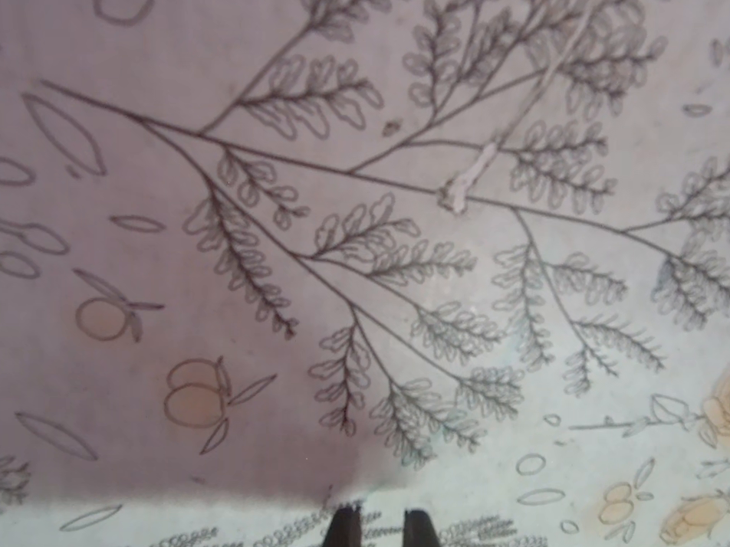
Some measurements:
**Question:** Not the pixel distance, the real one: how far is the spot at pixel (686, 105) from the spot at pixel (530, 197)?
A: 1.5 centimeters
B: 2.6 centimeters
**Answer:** B

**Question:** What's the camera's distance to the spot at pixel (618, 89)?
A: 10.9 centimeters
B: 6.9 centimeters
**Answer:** B

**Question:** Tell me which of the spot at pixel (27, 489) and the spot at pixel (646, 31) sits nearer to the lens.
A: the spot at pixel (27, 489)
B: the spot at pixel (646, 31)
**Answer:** B

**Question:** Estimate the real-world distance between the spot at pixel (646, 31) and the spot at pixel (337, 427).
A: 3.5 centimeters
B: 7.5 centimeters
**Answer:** B

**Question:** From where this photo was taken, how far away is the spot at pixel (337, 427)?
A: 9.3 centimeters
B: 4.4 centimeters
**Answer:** A

